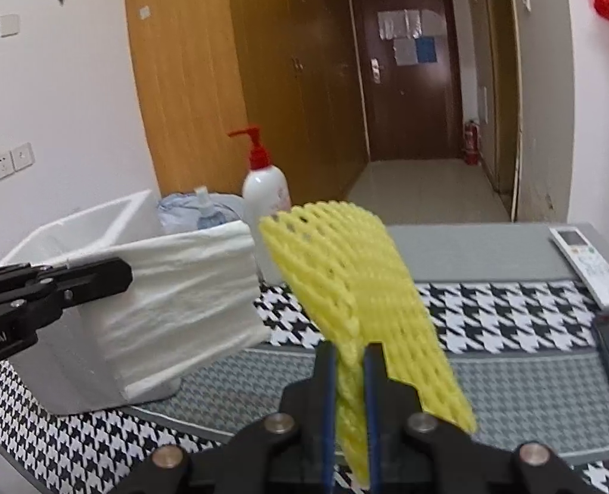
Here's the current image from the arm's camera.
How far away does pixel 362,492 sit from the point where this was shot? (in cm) Maybe 20.4 centimeters.
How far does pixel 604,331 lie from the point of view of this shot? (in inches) Pixel 604,331 sits about 9.9 inches away.
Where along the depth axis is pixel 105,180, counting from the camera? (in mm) Roughly 1438 millimeters.
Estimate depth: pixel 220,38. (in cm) Estimated at 133.0 centimeters.
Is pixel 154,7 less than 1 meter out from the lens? No.
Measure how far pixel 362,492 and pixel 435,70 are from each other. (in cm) They're about 385.6 centimeters apart.
